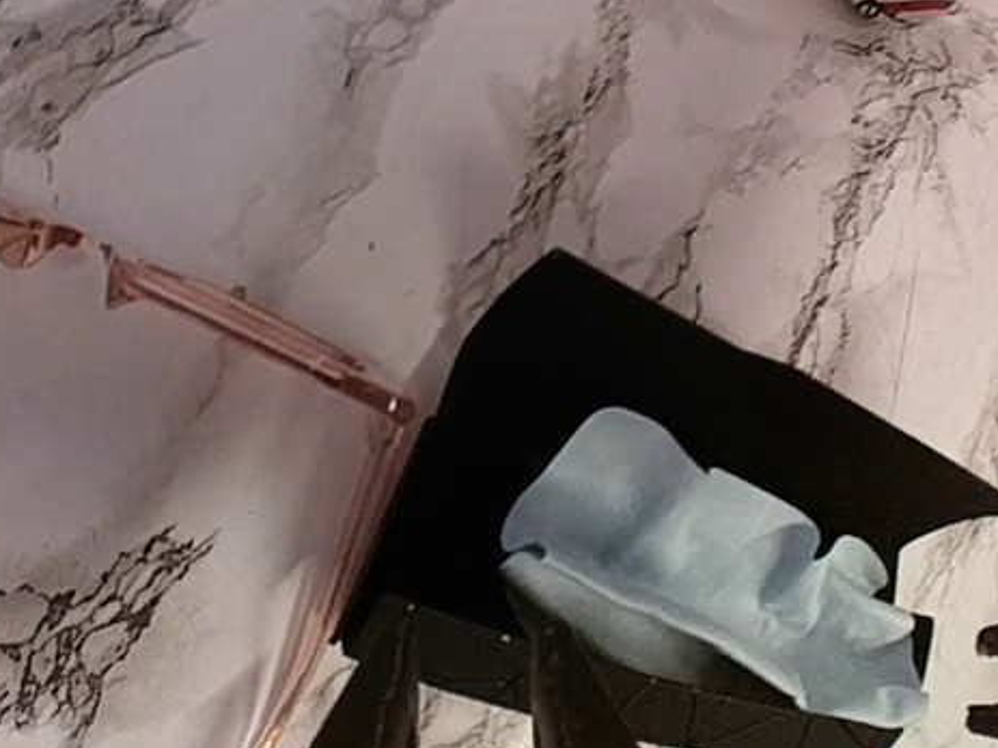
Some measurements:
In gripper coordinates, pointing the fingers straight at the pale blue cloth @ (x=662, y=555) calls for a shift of 46 millimeters to the right and 44 millimeters down.
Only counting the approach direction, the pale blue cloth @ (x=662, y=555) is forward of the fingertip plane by 59 millimeters.
